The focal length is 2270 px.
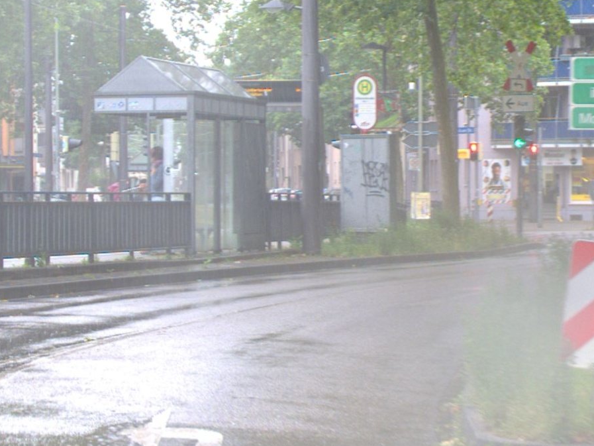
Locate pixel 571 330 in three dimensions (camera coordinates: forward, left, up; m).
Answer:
(13.51, -1.64, -0.63)

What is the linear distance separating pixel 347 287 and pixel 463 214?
2.73ft

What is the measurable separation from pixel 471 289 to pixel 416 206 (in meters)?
0.60

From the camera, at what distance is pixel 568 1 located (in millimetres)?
18884

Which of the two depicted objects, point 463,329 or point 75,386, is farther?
point 75,386

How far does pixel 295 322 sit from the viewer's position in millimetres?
13636

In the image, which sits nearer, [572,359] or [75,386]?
[572,359]

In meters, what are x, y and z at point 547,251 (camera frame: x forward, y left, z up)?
(13.57, -1.50, -0.17)

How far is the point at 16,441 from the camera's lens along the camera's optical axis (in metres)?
13.6

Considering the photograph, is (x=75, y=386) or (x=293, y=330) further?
(x=75, y=386)

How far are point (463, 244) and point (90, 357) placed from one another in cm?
641

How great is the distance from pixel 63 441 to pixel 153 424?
4.73 ft

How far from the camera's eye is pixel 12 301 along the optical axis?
2725cm

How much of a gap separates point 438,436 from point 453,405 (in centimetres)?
21

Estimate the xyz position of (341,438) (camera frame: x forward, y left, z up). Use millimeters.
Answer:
(13614, -268, -1283)

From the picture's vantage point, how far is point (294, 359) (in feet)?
44.7

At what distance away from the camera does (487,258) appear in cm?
1367

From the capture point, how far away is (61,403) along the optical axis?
52.5 ft

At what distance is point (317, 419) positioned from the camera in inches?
539

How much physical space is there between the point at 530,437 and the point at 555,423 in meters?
0.26

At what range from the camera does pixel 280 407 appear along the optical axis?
13576 millimetres
